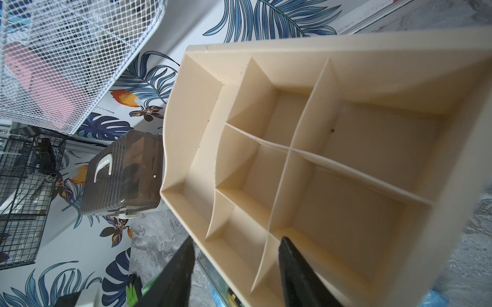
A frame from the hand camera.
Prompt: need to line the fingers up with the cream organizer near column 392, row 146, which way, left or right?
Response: Right.

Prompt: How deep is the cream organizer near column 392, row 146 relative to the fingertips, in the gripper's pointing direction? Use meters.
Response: Close to 0.031 metres.

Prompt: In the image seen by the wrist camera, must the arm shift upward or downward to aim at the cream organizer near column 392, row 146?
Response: Up from the camera's view.

